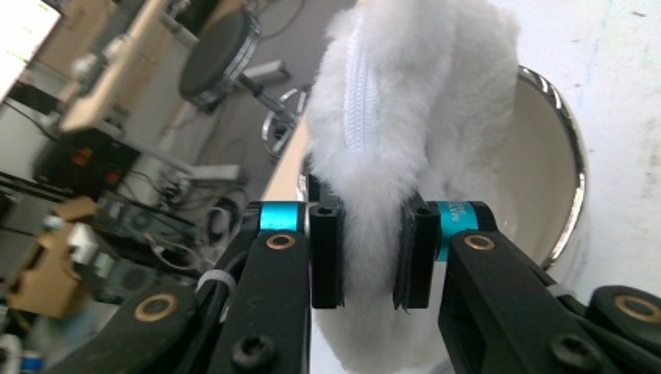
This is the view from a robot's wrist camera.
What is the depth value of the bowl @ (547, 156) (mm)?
151

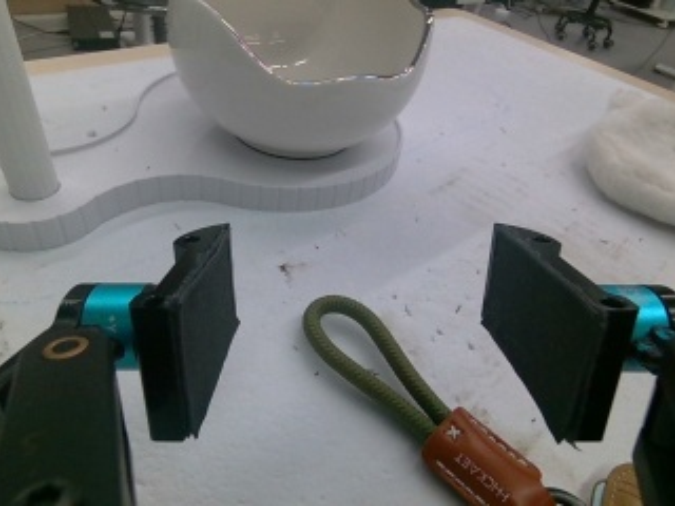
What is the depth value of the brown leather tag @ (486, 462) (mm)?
147

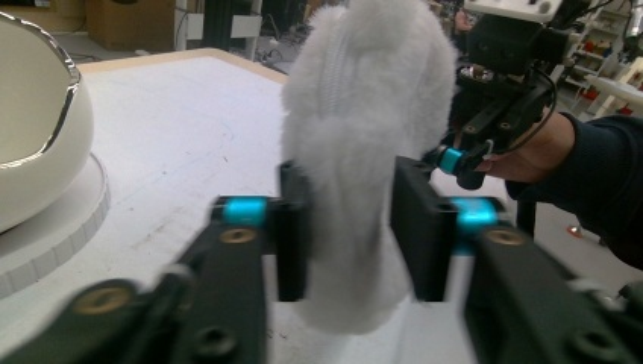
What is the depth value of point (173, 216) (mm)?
235

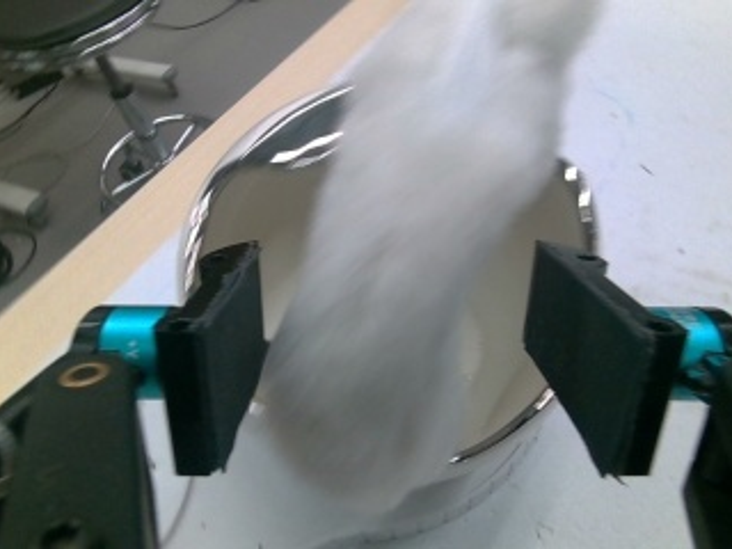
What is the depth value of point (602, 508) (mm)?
184

